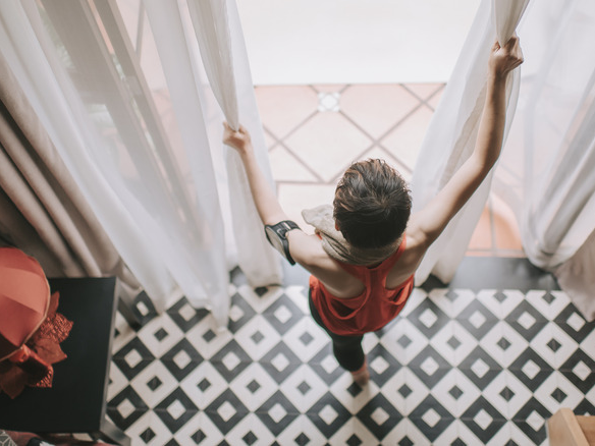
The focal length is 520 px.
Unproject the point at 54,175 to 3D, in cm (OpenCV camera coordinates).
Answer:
(-63, -12, 138)

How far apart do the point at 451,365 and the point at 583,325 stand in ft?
1.67

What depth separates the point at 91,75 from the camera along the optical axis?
3.88 ft

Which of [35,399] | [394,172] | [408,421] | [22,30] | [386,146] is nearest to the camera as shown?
[394,172]

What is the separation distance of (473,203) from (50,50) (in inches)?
47.3

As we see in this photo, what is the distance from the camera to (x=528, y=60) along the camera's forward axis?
1.59 m

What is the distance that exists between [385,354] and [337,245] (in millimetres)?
975

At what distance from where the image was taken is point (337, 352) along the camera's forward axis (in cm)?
157

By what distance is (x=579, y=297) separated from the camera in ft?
6.12

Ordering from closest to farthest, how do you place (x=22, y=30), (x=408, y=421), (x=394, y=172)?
(x=394, y=172) → (x=22, y=30) → (x=408, y=421)

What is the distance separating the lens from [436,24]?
7.53ft

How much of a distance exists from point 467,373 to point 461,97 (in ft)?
3.17

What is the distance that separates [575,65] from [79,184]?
1.45 meters

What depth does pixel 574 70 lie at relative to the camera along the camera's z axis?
1.48 m

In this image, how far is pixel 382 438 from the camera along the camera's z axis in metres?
1.71

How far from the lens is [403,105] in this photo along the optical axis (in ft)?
7.74

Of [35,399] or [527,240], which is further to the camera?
[527,240]

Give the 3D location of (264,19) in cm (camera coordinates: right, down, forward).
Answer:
(-15, -91, 234)

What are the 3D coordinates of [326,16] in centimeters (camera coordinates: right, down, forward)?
(13, -92, 232)

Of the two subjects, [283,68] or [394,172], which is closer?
[394,172]

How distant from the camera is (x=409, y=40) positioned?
7.65 feet

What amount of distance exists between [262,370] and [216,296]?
310 millimetres

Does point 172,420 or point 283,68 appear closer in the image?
point 172,420
